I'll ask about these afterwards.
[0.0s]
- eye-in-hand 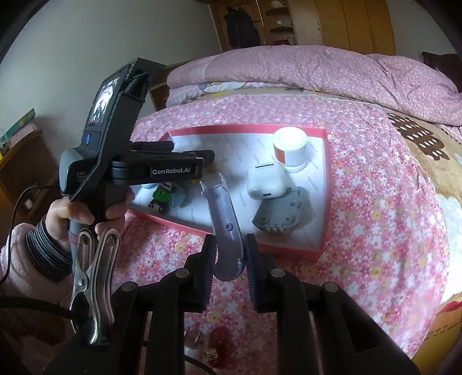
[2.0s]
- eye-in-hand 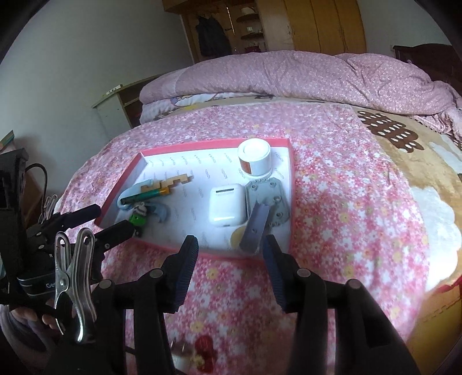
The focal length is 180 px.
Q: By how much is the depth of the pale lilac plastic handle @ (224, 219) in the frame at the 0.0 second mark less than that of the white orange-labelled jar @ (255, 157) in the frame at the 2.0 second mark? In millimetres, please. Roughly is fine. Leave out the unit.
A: 81
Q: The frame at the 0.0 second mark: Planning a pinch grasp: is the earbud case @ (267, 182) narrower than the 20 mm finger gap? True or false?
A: False.
